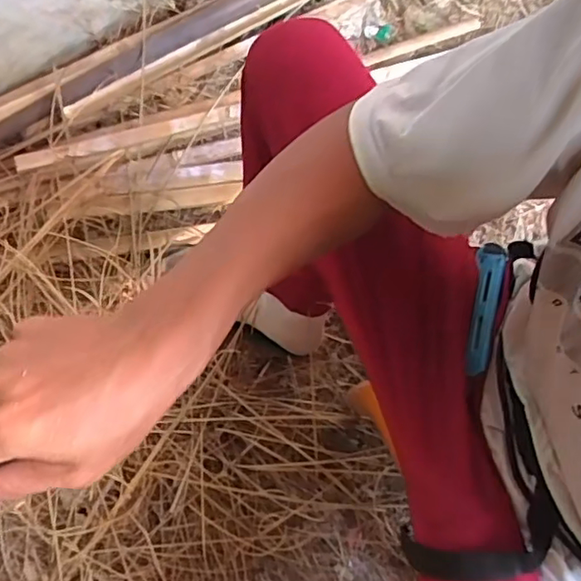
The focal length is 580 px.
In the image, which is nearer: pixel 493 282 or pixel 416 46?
pixel 493 282

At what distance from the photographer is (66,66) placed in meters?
0.903

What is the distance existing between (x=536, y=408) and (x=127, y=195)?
663 mm

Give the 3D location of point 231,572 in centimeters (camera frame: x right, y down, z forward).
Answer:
(-8.1, 39.1, 80.4)

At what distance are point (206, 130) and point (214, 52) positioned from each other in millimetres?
130

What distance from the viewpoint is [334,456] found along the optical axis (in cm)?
83.4

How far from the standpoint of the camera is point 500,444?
499mm

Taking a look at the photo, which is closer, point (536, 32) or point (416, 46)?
point (536, 32)

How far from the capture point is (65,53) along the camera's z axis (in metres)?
0.942

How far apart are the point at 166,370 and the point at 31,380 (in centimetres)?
6.7

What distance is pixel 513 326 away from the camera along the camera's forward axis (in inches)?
19.82

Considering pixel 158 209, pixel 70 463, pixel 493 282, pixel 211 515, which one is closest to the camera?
pixel 70 463

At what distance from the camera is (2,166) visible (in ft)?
2.917

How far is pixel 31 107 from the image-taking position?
89.7cm

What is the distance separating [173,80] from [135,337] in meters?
0.726

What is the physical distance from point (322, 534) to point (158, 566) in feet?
0.739

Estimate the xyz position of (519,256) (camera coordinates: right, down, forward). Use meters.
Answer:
(0.235, -0.034, 0.595)

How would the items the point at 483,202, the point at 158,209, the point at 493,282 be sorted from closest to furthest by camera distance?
the point at 483,202
the point at 493,282
the point at 158,209

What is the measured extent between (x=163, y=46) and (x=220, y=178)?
23.1cm

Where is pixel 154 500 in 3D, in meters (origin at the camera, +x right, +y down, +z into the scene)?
(-0.185, 0.286, 0.789)

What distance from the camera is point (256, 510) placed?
31.30 inches

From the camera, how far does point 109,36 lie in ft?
3.116

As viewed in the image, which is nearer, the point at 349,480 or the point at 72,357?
the point at 72,357
